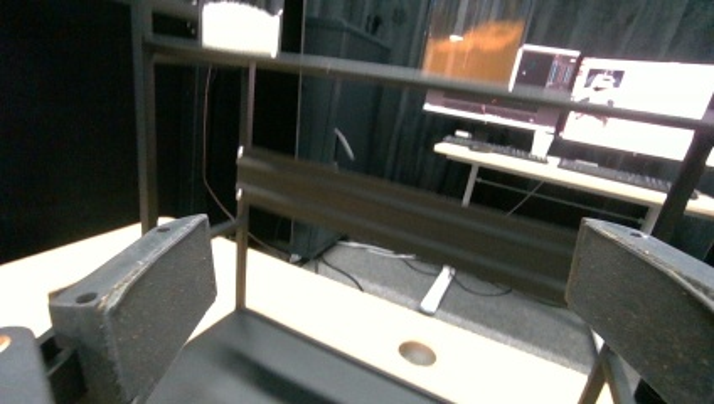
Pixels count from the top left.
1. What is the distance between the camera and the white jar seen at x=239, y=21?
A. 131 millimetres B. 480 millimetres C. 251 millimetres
C
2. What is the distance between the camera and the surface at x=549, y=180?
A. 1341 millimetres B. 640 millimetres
A
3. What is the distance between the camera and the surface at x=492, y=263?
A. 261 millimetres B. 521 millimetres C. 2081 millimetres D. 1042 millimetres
A
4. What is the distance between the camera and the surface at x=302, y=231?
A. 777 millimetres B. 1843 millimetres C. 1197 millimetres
B
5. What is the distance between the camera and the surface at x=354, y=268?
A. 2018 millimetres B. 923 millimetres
A
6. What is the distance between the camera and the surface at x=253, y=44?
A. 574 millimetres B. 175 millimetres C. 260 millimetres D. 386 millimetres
C
